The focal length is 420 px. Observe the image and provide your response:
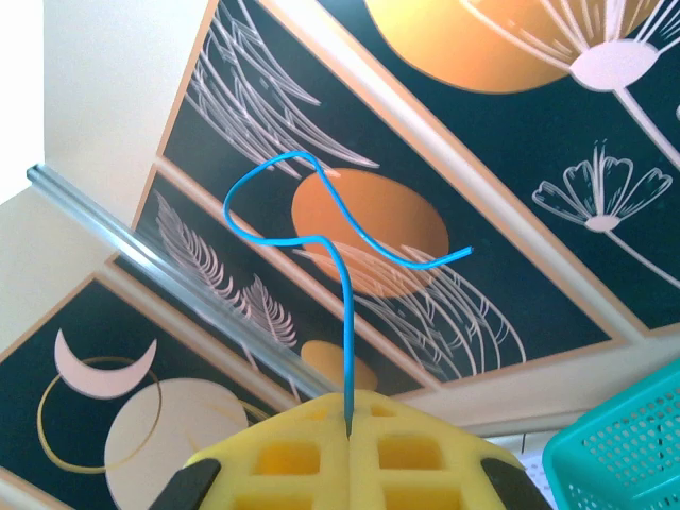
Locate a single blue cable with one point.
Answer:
(329, 244)

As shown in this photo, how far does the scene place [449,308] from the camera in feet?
2.019

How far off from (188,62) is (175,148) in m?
0.148

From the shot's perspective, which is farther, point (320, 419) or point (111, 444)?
point (111, 444)

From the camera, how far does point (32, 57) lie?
60.5 cm

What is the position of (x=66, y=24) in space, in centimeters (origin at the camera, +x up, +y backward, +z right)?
(30.6, -54.2, -35.6)

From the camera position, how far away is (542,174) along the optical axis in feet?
1.385

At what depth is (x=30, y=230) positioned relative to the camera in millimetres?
766

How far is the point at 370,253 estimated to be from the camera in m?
0.604

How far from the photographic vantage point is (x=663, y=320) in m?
0.481

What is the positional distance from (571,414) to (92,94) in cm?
87.7

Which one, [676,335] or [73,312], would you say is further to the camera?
[73,312]

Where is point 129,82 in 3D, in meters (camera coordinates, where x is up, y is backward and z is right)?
(0.241, -0.566, -0.286)

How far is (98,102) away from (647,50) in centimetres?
66.9

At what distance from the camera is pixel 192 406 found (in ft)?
2.612

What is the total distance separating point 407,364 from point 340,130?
1.503ft

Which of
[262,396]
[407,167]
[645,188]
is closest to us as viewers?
[645,188]

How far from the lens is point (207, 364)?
2.762 feet
